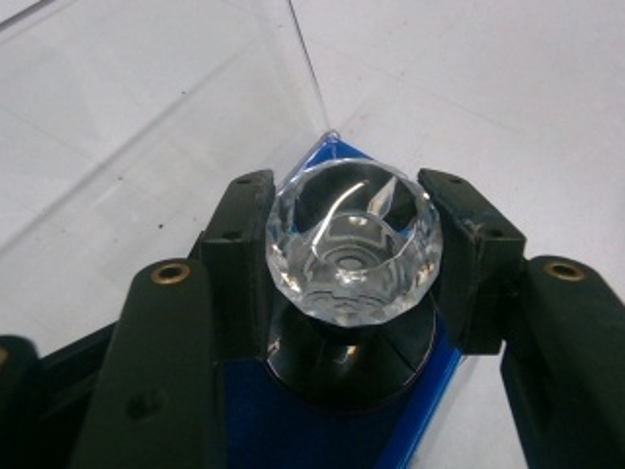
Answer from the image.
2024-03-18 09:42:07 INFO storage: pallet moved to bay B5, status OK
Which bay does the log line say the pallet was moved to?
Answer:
The pallet was moved to bay B5.
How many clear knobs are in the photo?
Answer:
One
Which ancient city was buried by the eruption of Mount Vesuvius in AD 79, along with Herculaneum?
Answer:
Pompeii
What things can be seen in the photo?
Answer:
Black gripper, clear knob on a round black base, blue flat-sided object, clear plastic sheet
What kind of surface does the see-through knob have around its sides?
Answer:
Cut facets, like a gem
is the camera less than 5 cm away from point x=299, y=227
Return a boolean.
Answer:
false
